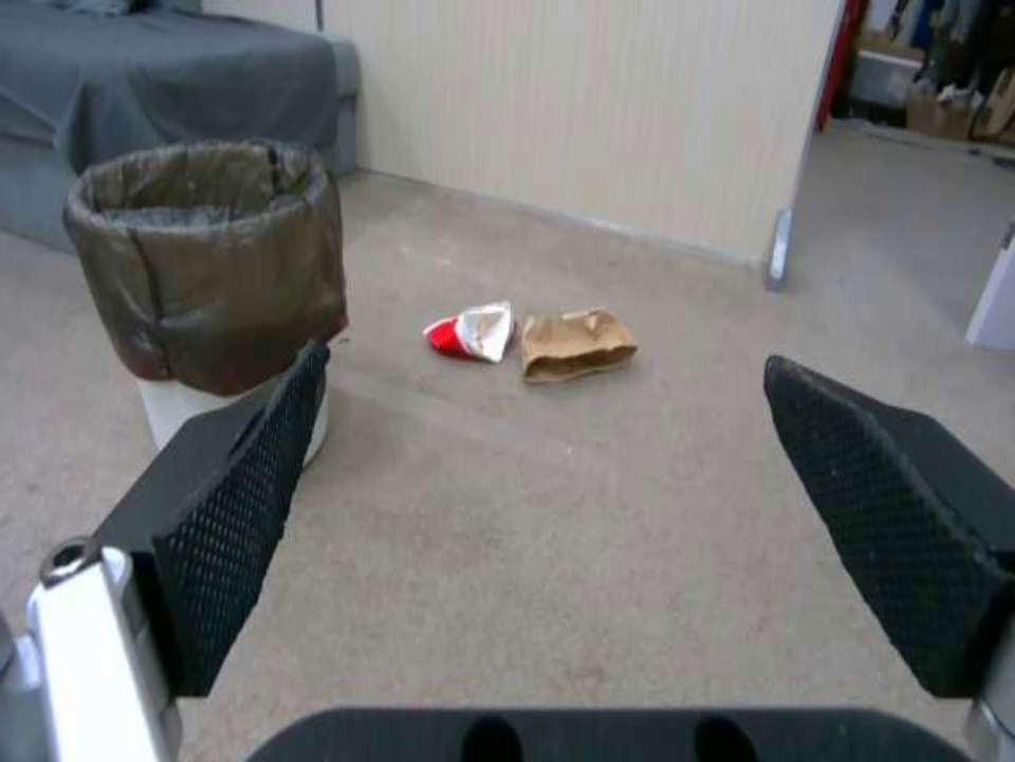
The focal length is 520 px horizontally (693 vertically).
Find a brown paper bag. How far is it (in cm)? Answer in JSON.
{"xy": [576, 342], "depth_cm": 88.1}
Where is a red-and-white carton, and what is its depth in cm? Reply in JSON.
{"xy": [471, 331], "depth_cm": 87.7}
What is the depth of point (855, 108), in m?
3.53
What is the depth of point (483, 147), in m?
1.50
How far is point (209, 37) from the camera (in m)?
1.18
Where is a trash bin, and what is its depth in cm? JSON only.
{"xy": [211, 275], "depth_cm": 48.3}
